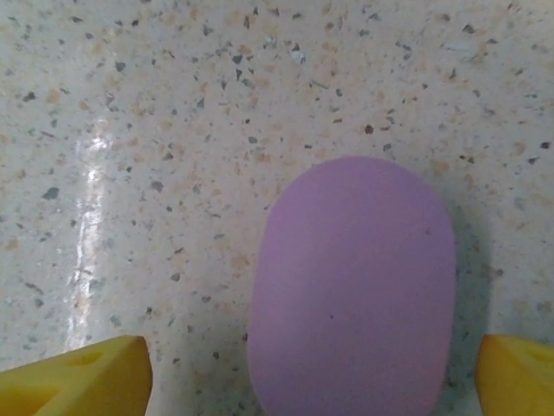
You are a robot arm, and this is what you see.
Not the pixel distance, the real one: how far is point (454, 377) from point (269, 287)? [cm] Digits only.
5.4
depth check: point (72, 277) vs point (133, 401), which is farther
point (72, 277)
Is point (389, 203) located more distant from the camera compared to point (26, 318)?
No.
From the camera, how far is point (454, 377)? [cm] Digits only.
10.8
